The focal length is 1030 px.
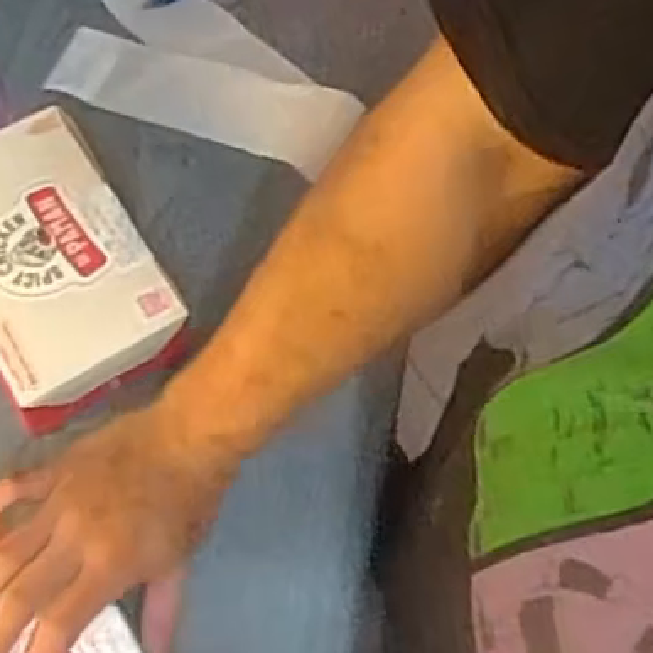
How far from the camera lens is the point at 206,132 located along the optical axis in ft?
2.285

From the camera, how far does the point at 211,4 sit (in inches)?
30.23

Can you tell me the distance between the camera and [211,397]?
1.777 ft

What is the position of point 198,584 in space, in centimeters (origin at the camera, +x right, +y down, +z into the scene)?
(-7.8, 15.1, 62.8)

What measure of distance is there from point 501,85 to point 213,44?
415 millimetres

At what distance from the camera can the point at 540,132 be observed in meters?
0.387

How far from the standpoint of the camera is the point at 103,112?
27.44 inches

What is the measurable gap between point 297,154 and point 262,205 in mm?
42

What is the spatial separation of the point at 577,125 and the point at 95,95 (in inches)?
16.50

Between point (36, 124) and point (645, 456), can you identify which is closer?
point (645, 456)

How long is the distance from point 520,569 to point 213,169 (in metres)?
0.409

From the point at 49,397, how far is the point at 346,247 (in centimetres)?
22.4

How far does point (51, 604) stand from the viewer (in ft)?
1.664

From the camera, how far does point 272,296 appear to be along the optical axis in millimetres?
486

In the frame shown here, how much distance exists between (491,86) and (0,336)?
0.339 meters

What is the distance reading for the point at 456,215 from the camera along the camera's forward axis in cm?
42.3

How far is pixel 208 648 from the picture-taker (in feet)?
1.992

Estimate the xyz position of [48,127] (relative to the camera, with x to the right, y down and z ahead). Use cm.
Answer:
(-17.8, -12.7, 63.7)

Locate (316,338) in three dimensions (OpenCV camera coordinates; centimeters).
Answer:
(-0.5, 0.5, 48.2)
